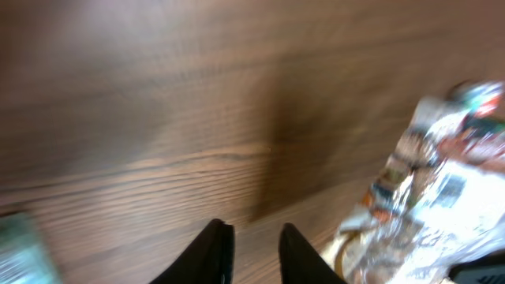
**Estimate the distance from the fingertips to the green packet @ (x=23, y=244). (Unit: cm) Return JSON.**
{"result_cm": 15.8}

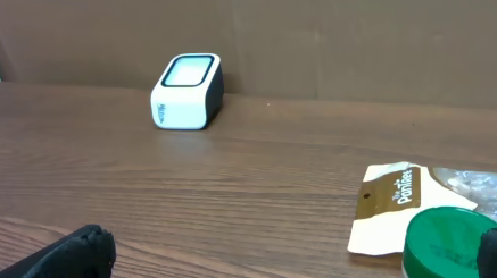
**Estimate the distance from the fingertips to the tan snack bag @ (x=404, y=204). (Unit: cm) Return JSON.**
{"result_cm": 26.3}

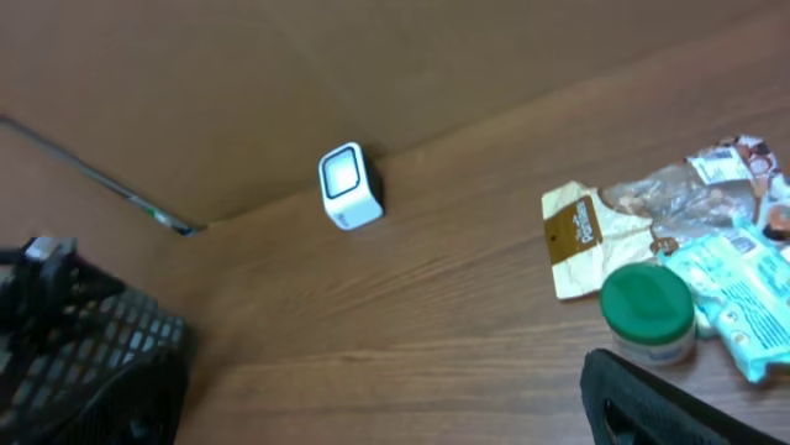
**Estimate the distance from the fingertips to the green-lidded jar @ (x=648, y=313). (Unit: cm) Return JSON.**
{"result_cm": 30.4}

